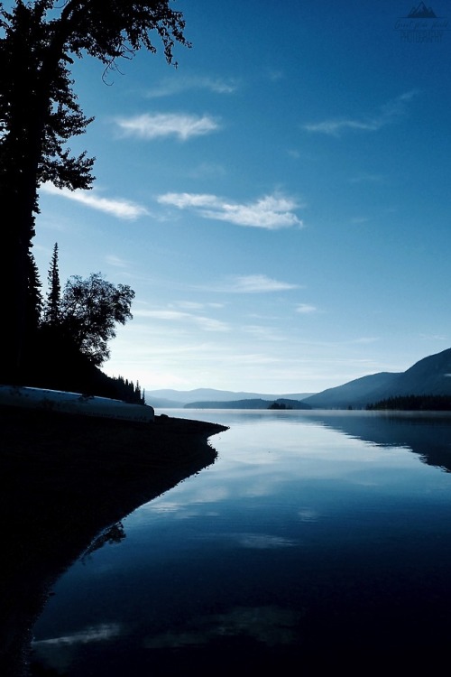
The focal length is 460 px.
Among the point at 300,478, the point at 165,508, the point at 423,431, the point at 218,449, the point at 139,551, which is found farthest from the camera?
the point at 423,431

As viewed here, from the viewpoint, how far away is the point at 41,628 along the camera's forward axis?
6.90 metres

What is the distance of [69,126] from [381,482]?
2734 cm

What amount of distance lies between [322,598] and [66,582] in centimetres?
479

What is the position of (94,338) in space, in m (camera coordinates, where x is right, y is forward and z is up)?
(-22.21, 77.88, -0.08)

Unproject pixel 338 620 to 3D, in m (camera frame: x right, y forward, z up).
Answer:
(1.80, 7.32, -4.48)

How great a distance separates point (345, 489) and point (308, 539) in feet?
28.1

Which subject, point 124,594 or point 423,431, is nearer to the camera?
point 124,594

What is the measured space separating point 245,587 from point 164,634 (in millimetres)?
2329

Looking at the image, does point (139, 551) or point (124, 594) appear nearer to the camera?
point (124, 594)

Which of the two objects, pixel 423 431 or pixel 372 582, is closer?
pixel 372 582

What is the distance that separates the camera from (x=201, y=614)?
7504 mm

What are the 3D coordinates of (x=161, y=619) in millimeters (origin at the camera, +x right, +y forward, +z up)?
(-1016, 7250, -4427)

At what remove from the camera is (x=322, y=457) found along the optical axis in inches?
1304

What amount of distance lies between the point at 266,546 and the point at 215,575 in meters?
2.38

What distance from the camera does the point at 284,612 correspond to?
300 inches

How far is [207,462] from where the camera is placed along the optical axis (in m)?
28.0

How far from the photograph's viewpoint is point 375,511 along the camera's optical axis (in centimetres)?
1576

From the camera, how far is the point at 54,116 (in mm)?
28438

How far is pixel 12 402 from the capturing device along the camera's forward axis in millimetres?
28234

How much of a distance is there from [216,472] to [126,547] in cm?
1379

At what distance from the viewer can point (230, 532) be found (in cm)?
1280

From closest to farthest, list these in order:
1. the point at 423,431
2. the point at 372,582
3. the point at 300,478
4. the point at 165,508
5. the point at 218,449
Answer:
the point at 372,582 → the point at 165,508 → the point at 300,478 → the point at 218,449 → the point at 423,431
